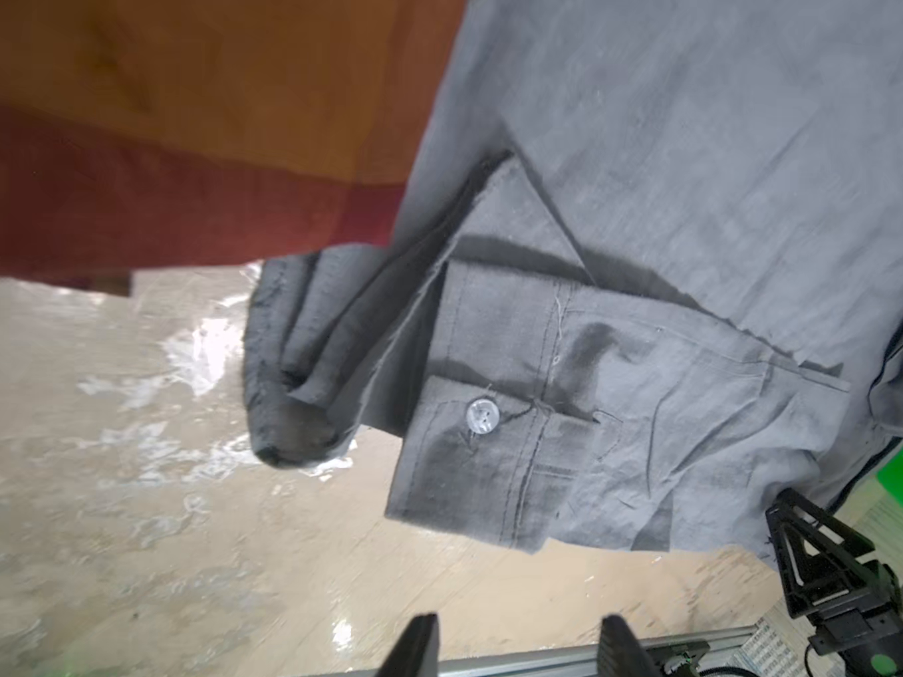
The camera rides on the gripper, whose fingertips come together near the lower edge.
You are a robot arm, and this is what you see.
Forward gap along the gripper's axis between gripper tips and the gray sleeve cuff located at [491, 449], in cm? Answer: 8
